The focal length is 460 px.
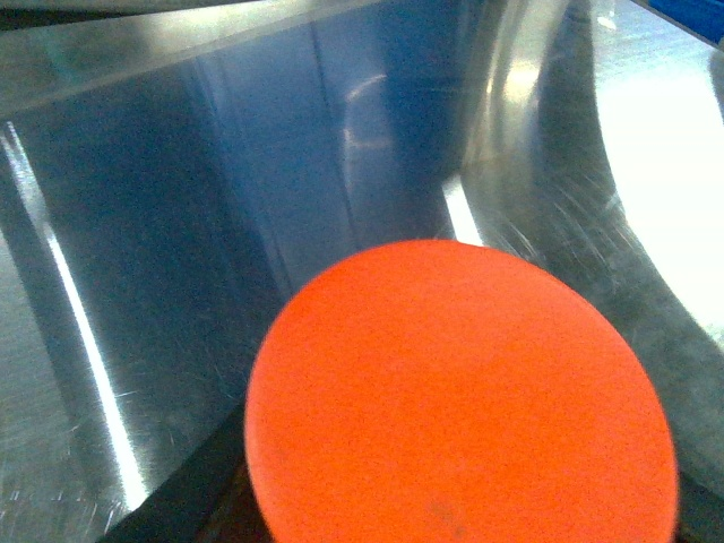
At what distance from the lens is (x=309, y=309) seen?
0.206ft

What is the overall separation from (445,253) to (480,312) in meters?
0.010

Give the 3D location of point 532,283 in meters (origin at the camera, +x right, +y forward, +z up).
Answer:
(0.023, 0.065, 0.000)

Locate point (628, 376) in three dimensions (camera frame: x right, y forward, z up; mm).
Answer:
(34, 60, -13)

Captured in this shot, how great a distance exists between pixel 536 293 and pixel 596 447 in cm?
2.1

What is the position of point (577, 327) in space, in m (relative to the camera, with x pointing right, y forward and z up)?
(0.028, 0.062, -0.006)

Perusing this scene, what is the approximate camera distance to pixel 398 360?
58 millimetres

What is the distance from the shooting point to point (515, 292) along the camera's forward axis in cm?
6.3

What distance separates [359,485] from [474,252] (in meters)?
0.035

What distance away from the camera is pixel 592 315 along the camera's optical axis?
0.064 m

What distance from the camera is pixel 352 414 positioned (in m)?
0.056

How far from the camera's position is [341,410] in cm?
5.7

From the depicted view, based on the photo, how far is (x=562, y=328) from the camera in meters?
0.062

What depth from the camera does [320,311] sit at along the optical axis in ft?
0.204

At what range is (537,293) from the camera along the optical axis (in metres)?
0.064
